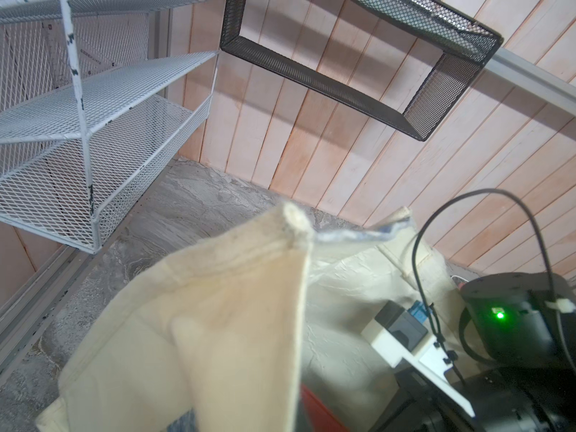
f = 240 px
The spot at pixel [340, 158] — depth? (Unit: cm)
Approx. 56.8 cm
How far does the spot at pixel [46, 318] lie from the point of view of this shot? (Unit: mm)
Approx. 260 mm
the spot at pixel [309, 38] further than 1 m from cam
No
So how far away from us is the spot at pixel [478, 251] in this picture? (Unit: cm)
Approx. 71.2 cm
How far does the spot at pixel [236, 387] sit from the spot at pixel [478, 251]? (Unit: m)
Approx. 0.831 m
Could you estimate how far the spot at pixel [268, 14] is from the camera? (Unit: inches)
Approx. 16.4 in
